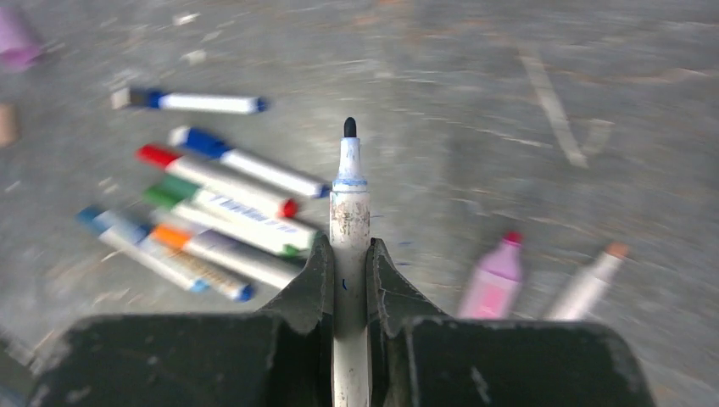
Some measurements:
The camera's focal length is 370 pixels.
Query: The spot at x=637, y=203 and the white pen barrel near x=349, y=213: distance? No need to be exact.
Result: Close to 16 centimeters.
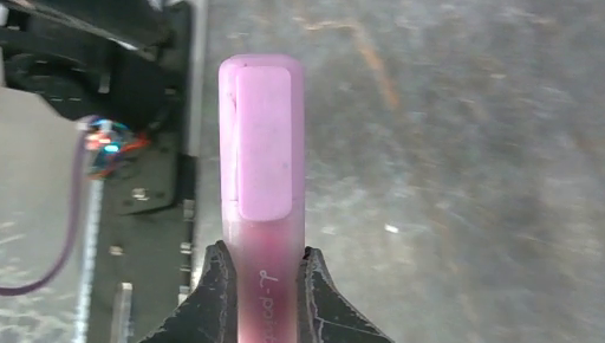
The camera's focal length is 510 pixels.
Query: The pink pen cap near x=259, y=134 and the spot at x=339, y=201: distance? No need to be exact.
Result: Close to 20 centimeters.
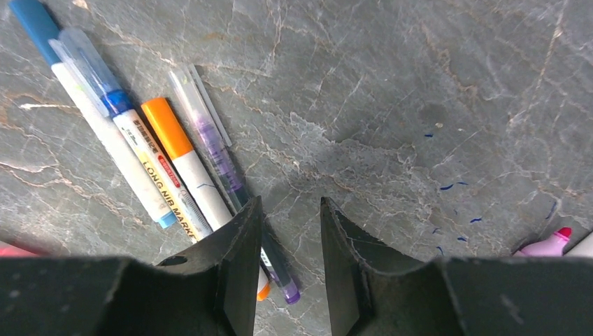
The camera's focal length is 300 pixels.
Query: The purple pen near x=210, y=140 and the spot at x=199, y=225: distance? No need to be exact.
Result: Close to 5 centimeters.
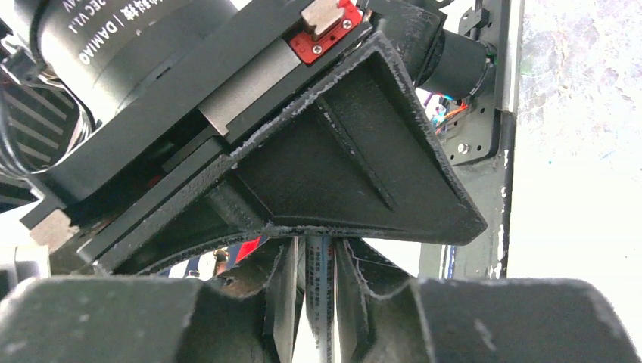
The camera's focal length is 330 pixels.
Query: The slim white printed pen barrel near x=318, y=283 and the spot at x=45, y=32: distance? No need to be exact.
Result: Close to 11 centimeters.
